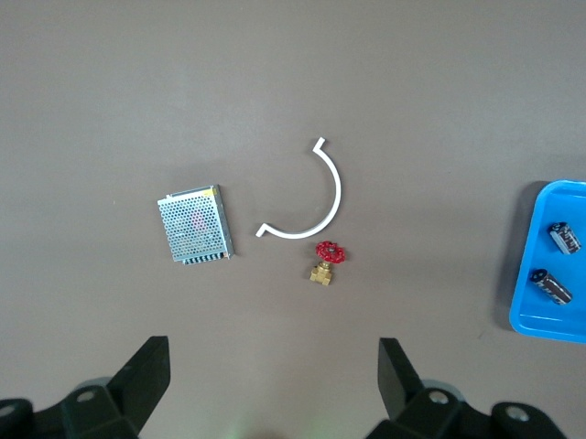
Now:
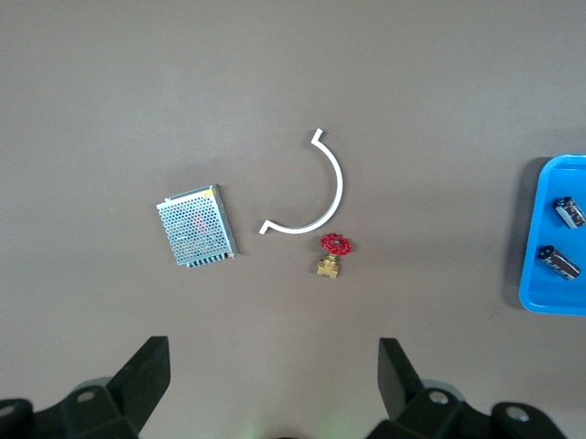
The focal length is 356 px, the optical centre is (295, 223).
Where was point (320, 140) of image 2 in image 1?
[321, 148]
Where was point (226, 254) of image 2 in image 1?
[222, 254]
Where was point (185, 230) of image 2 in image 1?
[183, 227]
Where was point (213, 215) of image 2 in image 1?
[212, 214]
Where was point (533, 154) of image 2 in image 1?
[532, 177]
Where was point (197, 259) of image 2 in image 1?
[193, 256]
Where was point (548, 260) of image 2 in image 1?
[541, 283]
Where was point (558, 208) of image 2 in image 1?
[553, 233]
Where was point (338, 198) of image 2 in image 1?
[335, 207]
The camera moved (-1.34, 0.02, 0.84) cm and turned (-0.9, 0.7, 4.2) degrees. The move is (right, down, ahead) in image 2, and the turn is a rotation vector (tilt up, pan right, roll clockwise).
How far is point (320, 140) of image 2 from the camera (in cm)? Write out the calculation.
Same point in image 1: (321, 148)
Lens distortion: small
With the camera's turn undone = (321, 148) rotated by (0.9, -0.7, -4.2) degrees = (311, 141)
Shift in x = 311 - 320 = -9 px, too small to triangulate
Depth ≈ 58.9 cm
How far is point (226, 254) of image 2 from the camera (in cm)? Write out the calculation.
Same point in image 1: (222, 254)
Lens distortion: small
With the camera's turn undone = (222, 254) rotated by (0.9, -0.7, -4.2) degrees = (220, 254)
Shift in x = 220 - 226 = -6 px, too small to triangulate
Depth ≈ 61.2 cm
